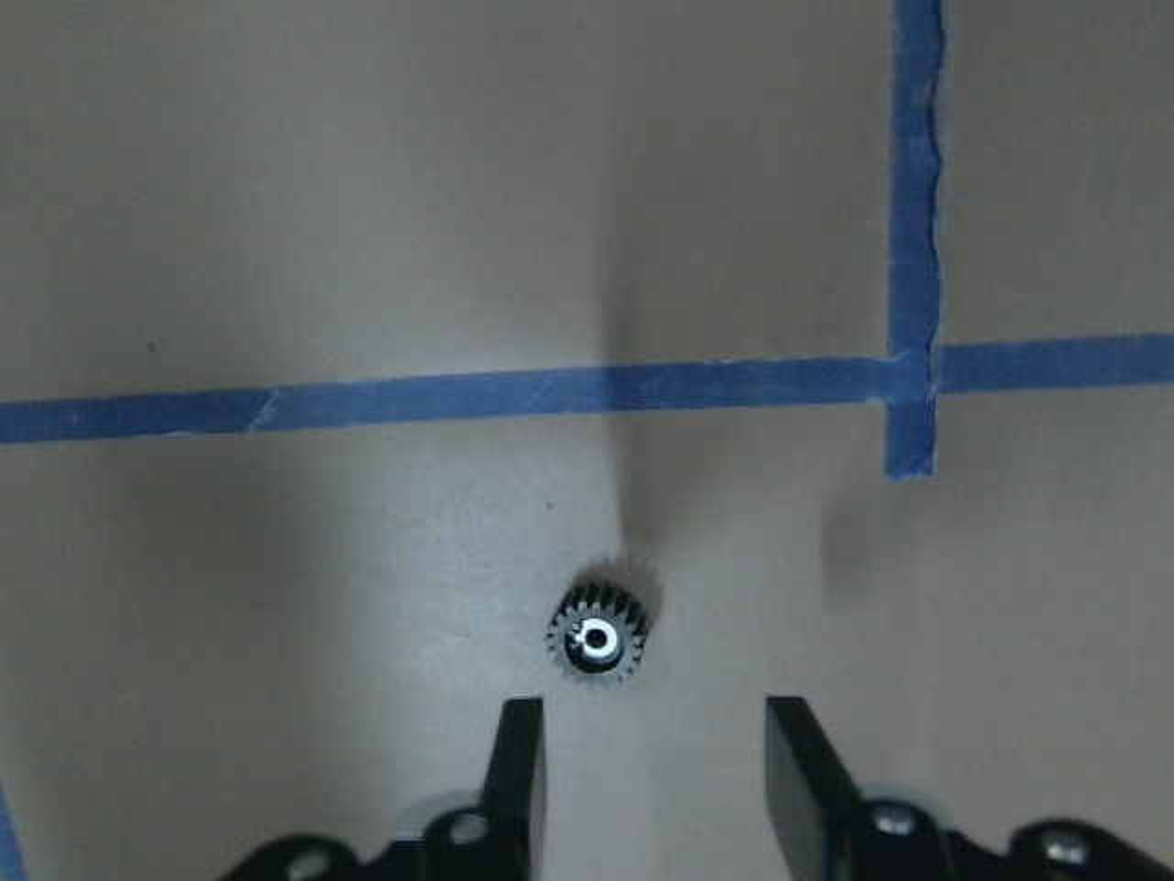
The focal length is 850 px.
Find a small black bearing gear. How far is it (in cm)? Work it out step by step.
Pixel: (597, 632)
Endpoints: (547, 632), (646, 632)
Apparent size = 646 - 547 = 99 px
True size ≈ 2.2 cm
Depth = focal length * true size / apparent size = 850 * 2.2 / 99 = 18.9 cm
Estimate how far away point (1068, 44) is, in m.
0.15
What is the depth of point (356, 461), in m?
0.19
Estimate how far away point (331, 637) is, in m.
0.20
